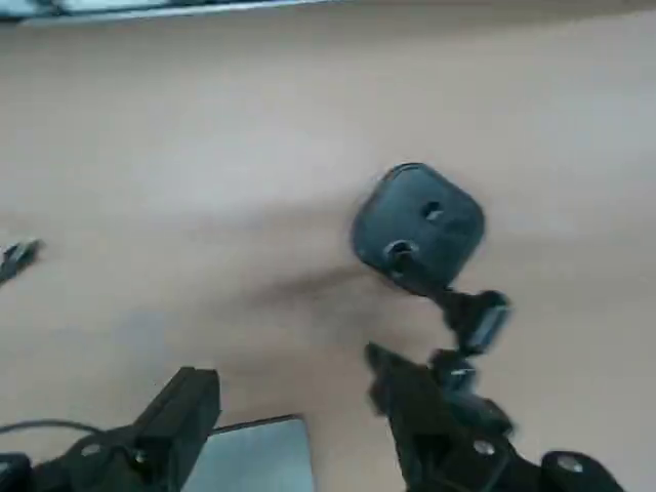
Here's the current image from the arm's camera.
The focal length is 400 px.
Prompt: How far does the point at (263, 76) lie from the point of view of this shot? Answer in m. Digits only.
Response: 0.398

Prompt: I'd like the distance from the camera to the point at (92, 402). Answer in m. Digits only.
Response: 0.430

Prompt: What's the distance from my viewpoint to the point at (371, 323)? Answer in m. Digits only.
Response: 0.447

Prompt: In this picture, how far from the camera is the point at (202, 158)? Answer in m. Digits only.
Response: 0.404

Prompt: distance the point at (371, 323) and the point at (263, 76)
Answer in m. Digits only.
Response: 0.286

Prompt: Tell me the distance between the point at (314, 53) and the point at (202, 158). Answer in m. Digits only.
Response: 0.155

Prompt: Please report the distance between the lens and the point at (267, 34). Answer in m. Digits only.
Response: 0.393

